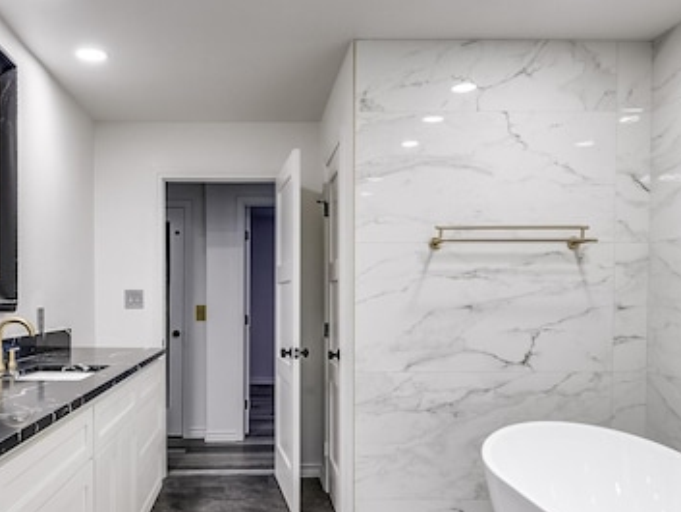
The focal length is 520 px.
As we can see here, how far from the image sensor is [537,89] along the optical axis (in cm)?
267

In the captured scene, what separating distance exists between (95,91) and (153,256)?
107 centimetres

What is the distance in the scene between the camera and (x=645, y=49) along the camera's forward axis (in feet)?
9.07

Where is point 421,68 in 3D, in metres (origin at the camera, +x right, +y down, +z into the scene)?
(0.35, -0.87, 2.59)

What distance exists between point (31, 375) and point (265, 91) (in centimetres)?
200

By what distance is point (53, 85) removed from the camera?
104 inches

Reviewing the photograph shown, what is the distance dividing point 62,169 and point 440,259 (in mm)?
2088

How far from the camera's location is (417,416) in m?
2.50

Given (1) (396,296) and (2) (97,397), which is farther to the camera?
(1) (396,296)

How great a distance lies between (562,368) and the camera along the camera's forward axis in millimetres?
2620

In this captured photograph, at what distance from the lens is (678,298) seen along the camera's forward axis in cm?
251

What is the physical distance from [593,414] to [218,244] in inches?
112

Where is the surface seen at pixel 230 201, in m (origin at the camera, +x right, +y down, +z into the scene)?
(-0.93, -0.44, 4.22)

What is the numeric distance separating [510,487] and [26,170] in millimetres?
2370

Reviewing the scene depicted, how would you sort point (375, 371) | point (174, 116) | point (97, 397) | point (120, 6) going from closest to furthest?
point (97, 397)
point (120, 6)
point (375, 371)
point (174, 116)

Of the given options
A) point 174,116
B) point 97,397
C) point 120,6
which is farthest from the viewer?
point 174,116

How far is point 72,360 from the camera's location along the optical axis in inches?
89.7

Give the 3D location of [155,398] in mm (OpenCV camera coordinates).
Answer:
(-1042, 799, 2726)

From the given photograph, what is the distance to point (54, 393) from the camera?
58.9 inches

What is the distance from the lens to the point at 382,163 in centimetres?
253

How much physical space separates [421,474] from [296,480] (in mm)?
701

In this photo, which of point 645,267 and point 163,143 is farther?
point 163,143

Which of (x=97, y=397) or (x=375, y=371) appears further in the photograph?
(x=375, y=371)
